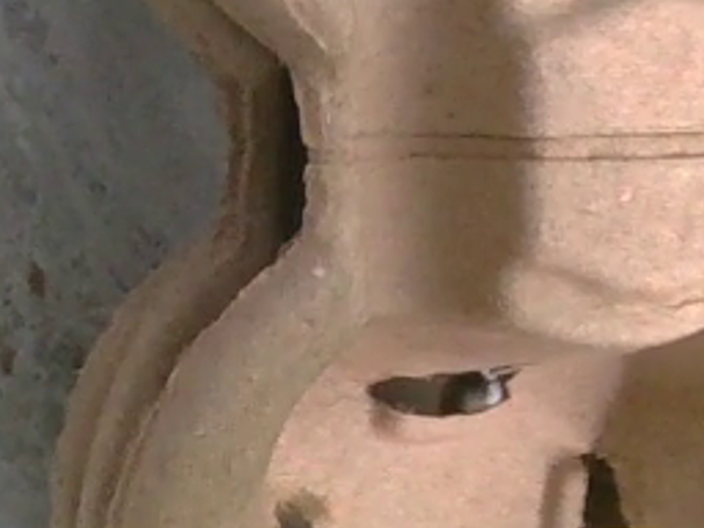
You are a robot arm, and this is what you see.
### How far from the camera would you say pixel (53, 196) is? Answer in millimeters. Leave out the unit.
138

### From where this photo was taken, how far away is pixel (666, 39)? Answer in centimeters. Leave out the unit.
9

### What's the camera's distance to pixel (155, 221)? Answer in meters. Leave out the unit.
0.15

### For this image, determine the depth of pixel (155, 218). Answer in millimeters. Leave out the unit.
151

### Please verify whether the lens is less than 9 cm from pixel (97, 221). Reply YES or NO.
NO.

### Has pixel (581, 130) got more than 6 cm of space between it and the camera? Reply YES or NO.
YES.

